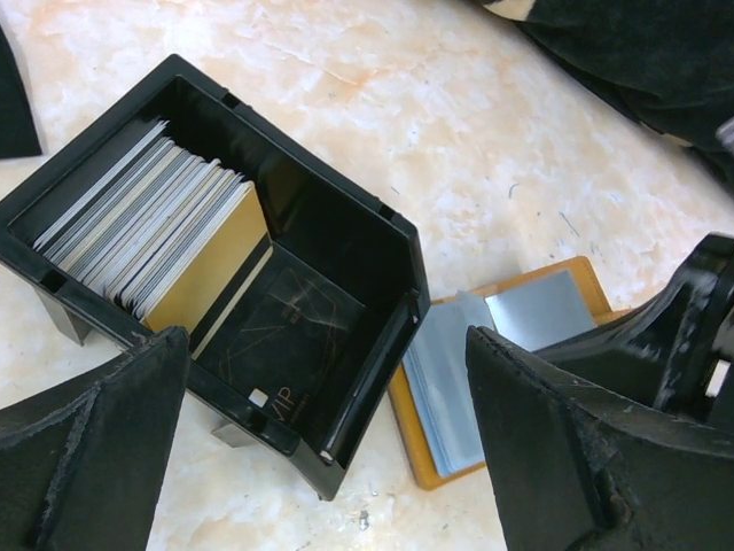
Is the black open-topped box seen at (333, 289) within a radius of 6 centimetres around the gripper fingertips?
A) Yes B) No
B) No
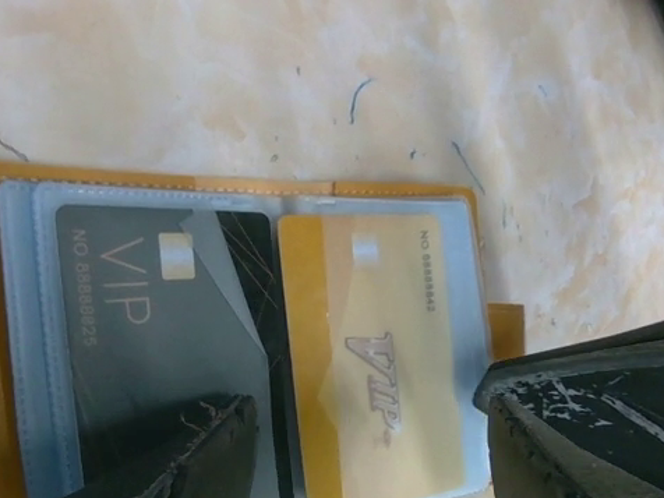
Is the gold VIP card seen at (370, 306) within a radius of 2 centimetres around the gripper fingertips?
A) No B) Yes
A) No
